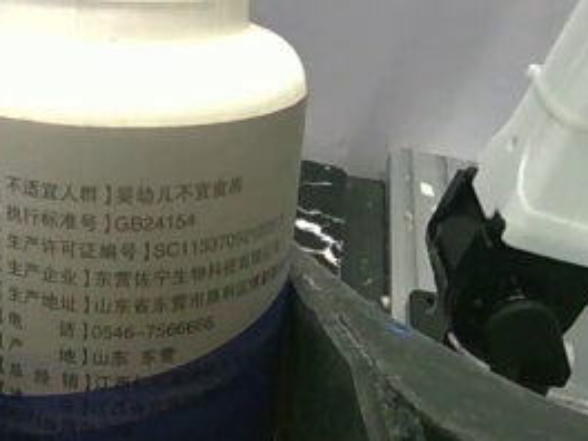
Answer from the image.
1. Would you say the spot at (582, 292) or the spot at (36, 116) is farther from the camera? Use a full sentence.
Between the spot at (582, 292) and the spot at (36, 116), the more distant from the lens is the spot at (582, 292).
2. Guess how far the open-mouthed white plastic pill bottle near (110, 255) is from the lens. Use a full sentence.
The depth at the open-mouthed white plastic pill bottle near (110, 255) is 3.8 inches.
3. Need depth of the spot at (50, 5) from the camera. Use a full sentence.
Relative to the camera, the spot at (50, 5) sits at a depth of 3.7 inches.
